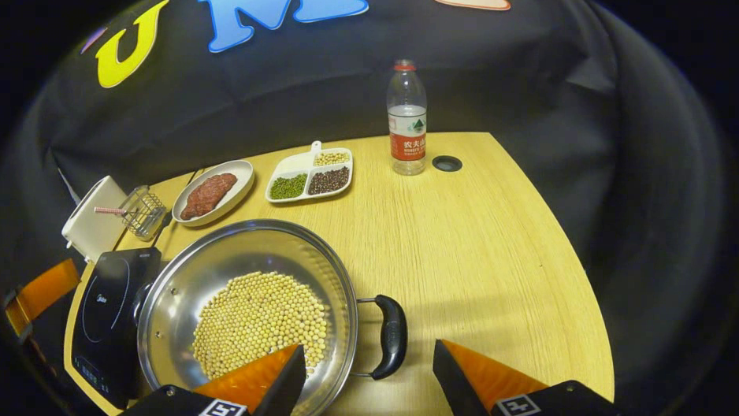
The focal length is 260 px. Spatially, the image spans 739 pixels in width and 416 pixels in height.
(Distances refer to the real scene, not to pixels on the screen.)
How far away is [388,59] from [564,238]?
47.5 cm

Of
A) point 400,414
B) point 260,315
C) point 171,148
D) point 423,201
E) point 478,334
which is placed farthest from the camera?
point 171,148

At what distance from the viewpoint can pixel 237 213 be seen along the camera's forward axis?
0.426 metres

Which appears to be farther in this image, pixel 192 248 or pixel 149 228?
pixel 149 228

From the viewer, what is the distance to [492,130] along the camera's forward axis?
20.46 inches

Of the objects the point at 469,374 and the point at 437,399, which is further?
the point at 437,399

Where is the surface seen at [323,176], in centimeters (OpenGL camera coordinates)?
(-8.2, 6.5, -44.9)

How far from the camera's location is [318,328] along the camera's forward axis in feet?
0.780

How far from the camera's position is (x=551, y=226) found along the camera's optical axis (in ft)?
1.002

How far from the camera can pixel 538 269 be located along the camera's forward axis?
0.841ft

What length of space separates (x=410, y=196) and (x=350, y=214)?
0.322 ft

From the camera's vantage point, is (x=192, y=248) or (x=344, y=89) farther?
(x=344, y=89)

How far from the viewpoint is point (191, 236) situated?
397mm

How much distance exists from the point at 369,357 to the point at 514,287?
0.184 metres

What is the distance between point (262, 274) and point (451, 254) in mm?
245

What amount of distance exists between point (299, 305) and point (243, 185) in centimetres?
29.9

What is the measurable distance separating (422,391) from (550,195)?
620 mm

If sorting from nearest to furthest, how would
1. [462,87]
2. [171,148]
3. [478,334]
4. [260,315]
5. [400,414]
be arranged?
[400,414], [478,334], [260,315], [462,87], [171,148]

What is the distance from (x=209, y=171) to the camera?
52.5cm

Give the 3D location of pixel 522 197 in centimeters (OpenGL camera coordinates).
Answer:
(24.9, 2.9, -35.9)

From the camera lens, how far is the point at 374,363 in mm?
200

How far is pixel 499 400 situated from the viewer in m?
0.059

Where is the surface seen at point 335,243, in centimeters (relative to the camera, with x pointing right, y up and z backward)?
(-4.6, -5.3, -33.6)
